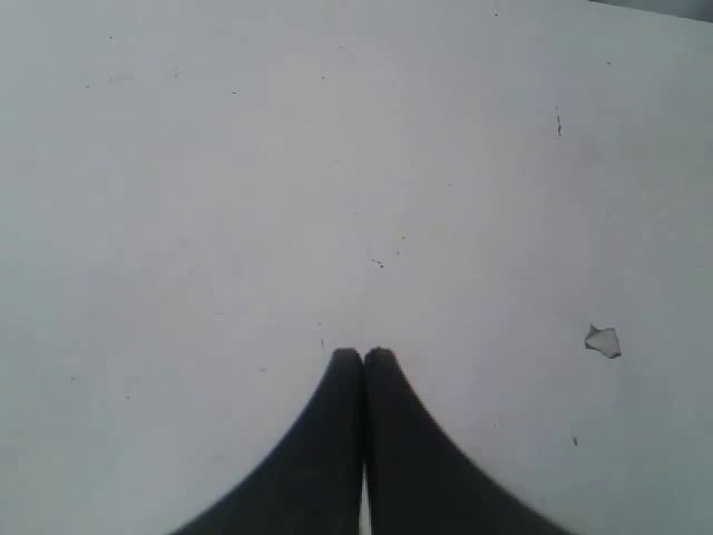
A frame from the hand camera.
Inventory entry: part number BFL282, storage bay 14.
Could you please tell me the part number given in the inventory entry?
Part number BFL282

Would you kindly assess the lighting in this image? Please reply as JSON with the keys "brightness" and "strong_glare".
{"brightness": "moderate", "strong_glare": false}

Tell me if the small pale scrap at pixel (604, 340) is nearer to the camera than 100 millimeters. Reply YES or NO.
NO

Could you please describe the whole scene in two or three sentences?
A plain, pale grey-white surface fills most of the view, dotted with small dark specks and marks. A dark gripper reaches in from the bottom centre, and a small, irregular greyish patch or flake can be seen towards the right.

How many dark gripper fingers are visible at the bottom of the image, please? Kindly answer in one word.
Two

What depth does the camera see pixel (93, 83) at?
Around 439 millimeters

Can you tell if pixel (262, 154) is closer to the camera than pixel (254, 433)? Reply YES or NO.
NO

